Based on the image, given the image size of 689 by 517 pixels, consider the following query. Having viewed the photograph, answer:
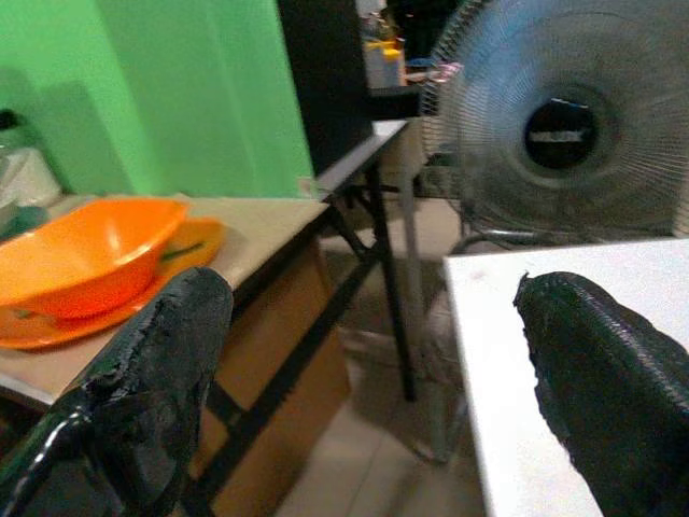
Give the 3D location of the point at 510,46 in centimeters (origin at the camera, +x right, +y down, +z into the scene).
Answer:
(23.6, -29.7, 62.3)

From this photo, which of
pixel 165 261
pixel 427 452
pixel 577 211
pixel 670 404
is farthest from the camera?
pixel 427 452

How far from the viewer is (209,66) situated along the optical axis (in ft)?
1.83

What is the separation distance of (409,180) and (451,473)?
24.77 inches

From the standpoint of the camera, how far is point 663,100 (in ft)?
1.86

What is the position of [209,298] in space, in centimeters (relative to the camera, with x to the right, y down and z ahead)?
(-2.7, 0.9, 8.9)

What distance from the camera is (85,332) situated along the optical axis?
1.304 ft

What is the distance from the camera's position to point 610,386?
2.77 inches

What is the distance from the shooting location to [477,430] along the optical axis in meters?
0.25

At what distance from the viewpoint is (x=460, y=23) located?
648mm

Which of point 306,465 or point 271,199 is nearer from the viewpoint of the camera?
point 271,199

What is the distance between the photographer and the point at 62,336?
0.40 m

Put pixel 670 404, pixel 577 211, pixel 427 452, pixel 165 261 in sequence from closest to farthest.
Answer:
pixel 670 404 < pixel 165 261 < pixel 577 211 < pixel 427 452

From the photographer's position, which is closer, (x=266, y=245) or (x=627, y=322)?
(x=627, y=322)

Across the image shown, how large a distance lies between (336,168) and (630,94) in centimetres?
40.7

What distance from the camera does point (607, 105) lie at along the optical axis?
59.7cm

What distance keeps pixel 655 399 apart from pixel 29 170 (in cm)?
94.0

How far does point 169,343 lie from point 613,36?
2.307ft

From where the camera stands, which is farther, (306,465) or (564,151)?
(306,465)

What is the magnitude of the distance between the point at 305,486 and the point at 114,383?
1.03 meters

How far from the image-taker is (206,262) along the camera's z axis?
494mm

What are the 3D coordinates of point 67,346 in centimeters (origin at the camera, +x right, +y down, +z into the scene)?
(-25.0, 8.2, 39.5)

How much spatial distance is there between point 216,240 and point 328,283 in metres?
0.41
